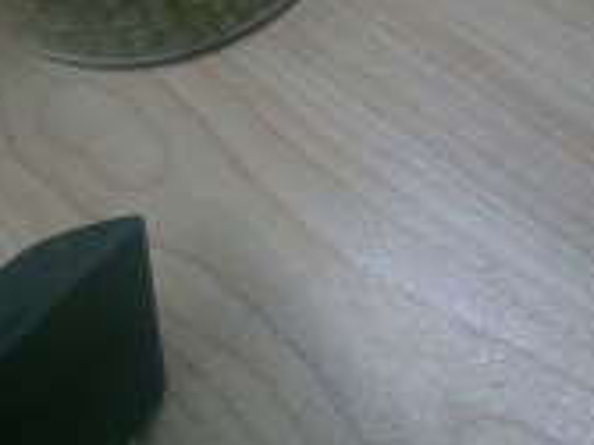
farther from camera: the surface at [567, 372] or the surface at [55, 194]?
Answer:
the surface at [55, 194]
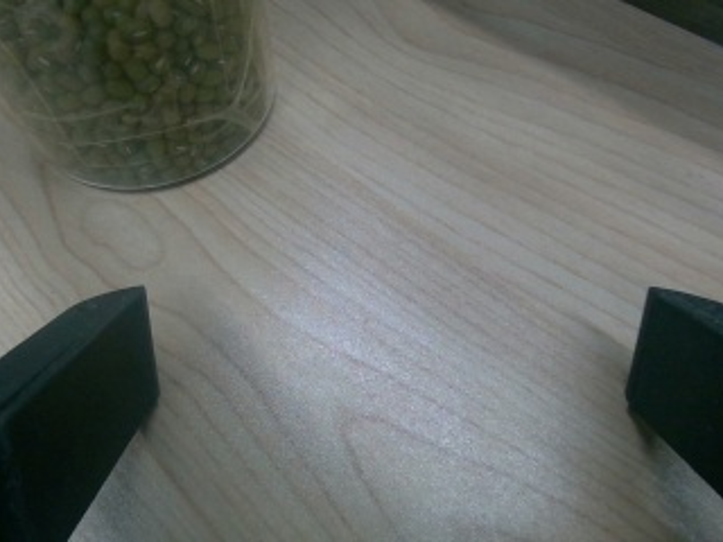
farther from camera: the surface at [143, 197] or the surface at [251, 522]?
Answer:
the surface at [143, 197]
